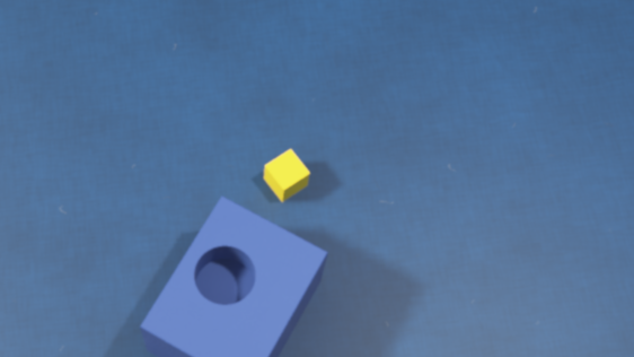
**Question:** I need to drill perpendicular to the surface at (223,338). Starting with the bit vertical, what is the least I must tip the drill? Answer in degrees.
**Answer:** 0 degrees

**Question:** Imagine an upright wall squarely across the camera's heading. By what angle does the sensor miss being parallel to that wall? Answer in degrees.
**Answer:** 66 degrees

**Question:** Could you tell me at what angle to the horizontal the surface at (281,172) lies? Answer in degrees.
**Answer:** 0 degrees

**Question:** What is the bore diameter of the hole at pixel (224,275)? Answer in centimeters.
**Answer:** 3.6 cm

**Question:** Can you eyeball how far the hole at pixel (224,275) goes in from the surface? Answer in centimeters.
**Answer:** 2.3 cm

